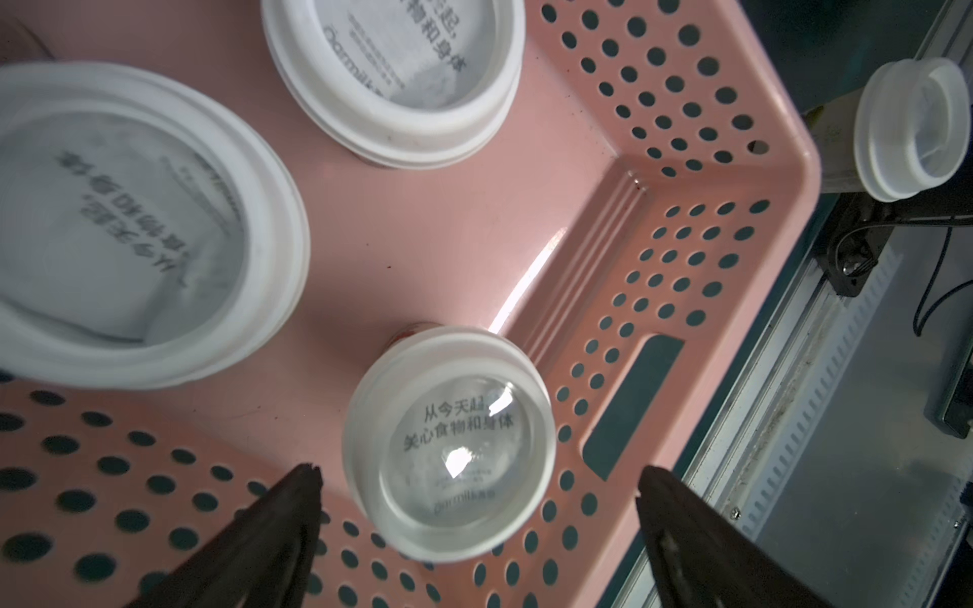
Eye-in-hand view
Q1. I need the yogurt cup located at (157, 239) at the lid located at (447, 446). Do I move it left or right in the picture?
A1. right

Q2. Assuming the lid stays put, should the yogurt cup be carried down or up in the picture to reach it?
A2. down

